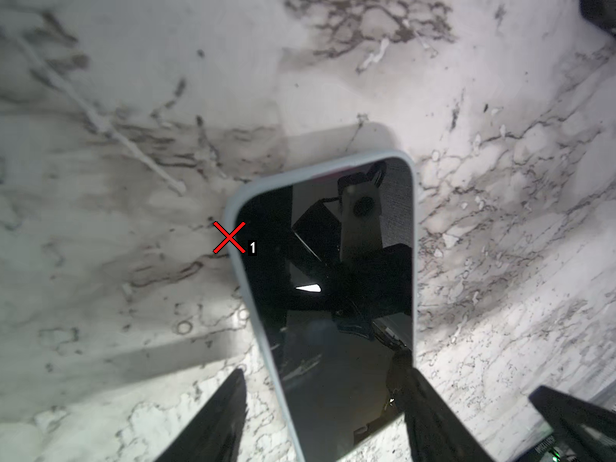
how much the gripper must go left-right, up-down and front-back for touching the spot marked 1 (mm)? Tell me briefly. 27 mm to the left, 52 mm up and 10 mm forward to get there.
